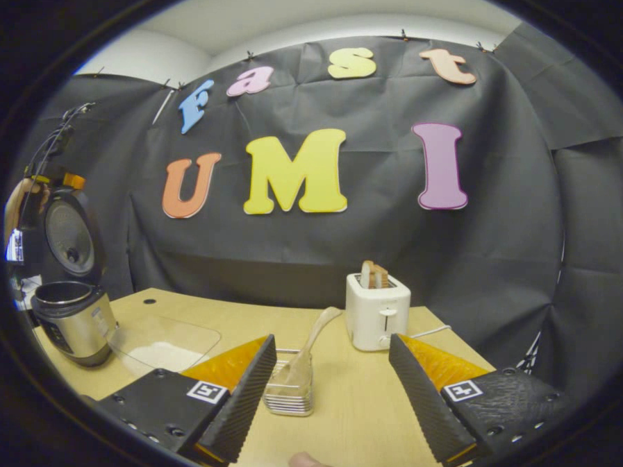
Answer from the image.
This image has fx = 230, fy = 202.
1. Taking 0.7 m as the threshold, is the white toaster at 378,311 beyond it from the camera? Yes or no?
no
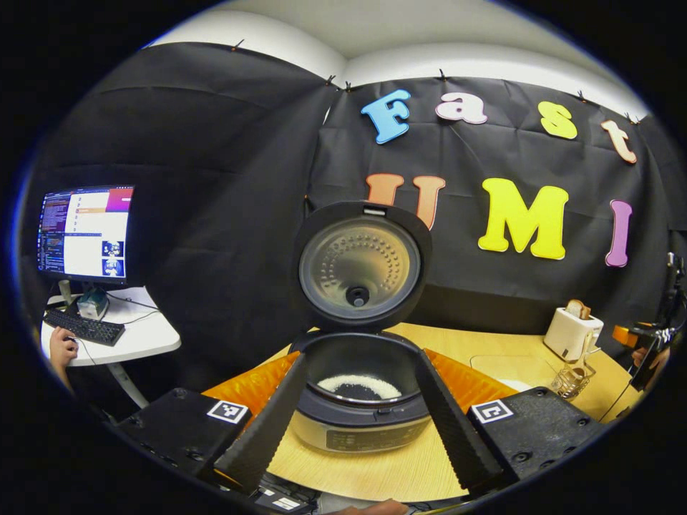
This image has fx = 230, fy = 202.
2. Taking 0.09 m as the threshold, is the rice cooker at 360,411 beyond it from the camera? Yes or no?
yes
